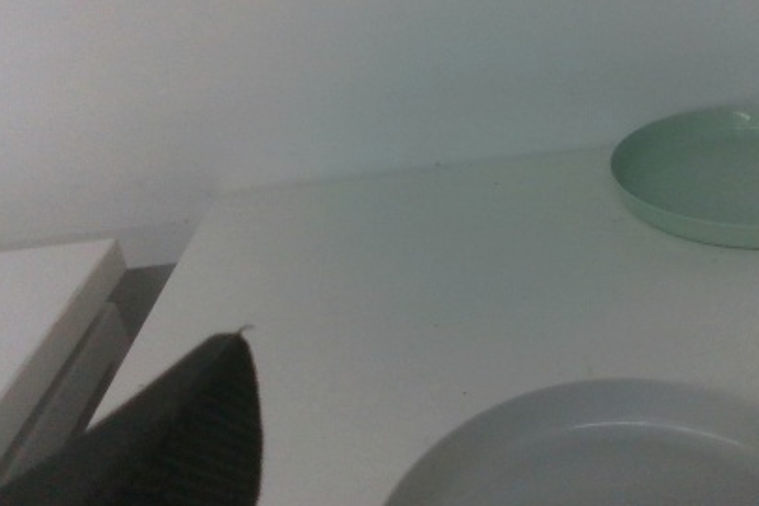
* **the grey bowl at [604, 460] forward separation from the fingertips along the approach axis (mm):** 199
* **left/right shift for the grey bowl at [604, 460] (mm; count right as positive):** 46
